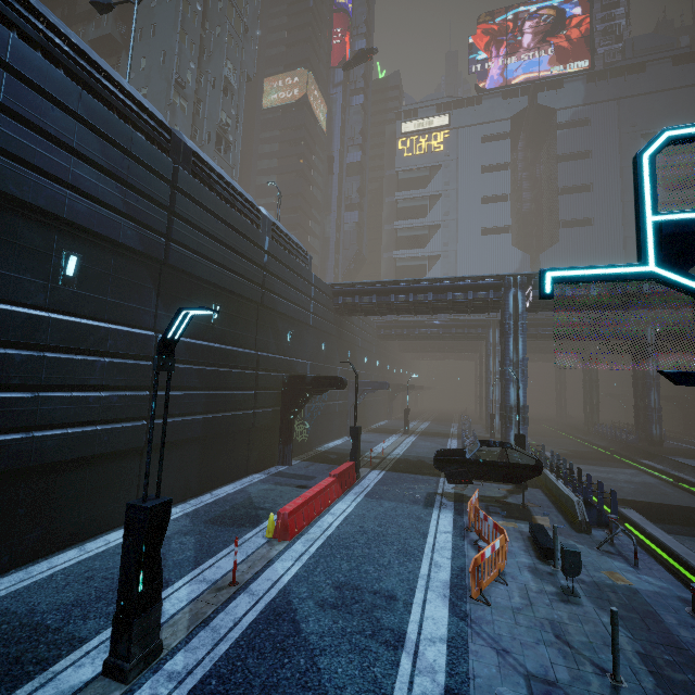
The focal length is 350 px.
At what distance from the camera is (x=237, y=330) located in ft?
51.8

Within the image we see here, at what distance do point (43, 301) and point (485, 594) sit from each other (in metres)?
12.4

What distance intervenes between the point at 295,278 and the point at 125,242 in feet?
36.8

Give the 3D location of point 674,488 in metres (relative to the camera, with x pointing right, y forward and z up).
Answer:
(20.60, 21.86, -8.85)

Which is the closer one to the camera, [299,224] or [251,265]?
[251,265]

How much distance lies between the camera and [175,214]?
12125 mm

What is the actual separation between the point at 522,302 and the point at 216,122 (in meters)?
34.0

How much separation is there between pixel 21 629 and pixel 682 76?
9211 centimetres

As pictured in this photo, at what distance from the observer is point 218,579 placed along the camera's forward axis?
794cm

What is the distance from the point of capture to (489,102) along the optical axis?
6550cm

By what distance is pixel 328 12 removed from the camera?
6700cm

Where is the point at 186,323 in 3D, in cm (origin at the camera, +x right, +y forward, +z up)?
(-276, 595, 42)

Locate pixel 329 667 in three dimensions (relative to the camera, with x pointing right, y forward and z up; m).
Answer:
(-0.29, 5.57, -5.12)

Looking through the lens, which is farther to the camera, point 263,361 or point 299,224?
point 299,224

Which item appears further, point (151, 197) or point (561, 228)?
point (561, 228)

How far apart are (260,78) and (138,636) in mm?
76300

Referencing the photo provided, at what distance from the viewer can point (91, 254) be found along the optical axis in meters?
9.52

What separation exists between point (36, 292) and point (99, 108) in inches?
213

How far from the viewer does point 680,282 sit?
2576 mm

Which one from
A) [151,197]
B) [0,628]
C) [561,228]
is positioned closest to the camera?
[0,628]

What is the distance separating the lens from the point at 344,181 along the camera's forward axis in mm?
66938

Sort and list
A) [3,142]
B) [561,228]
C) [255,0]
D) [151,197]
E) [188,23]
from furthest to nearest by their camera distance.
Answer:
[561,228] > [255,0] > [188,23] > [151,197] > [3,142]

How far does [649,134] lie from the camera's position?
57125mm
